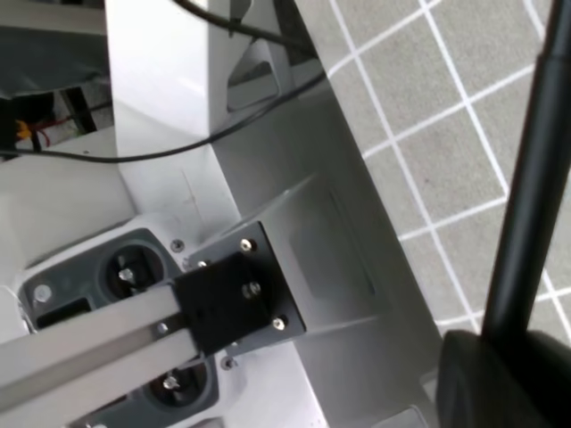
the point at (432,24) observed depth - 304 mm
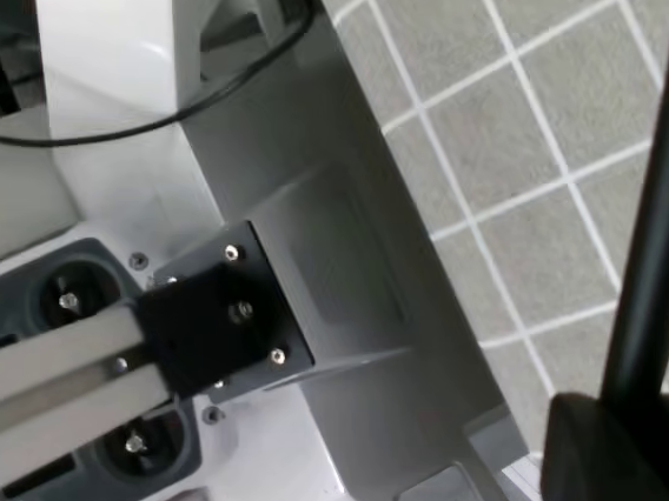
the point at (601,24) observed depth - 288 mm
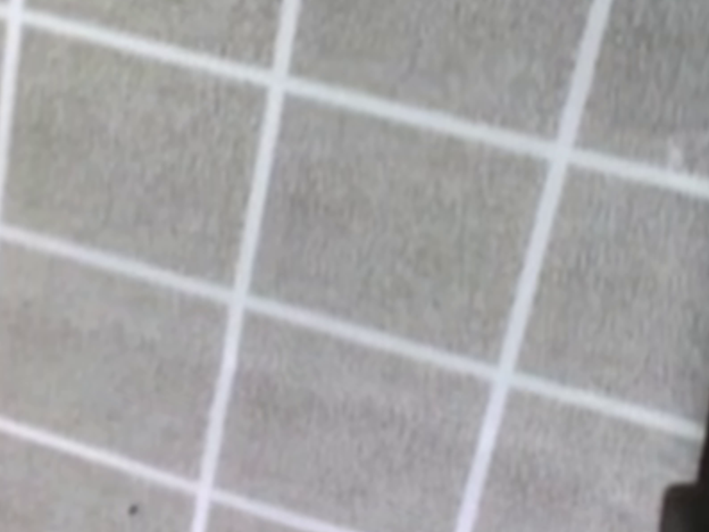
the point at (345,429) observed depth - 244 mm
